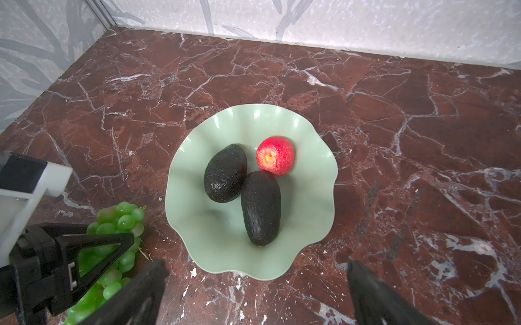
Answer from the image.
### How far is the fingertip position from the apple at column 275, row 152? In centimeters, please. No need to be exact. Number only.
18

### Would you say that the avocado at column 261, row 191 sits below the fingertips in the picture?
no

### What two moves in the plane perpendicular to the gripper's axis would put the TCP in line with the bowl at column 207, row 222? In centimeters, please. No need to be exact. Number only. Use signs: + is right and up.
[-6, -10]

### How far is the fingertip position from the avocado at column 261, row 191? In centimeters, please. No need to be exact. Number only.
14

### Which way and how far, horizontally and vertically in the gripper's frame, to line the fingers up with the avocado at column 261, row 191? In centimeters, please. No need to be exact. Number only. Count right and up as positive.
[1, -5]

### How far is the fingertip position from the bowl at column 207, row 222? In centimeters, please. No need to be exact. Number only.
18

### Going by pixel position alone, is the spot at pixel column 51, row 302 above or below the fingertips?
below

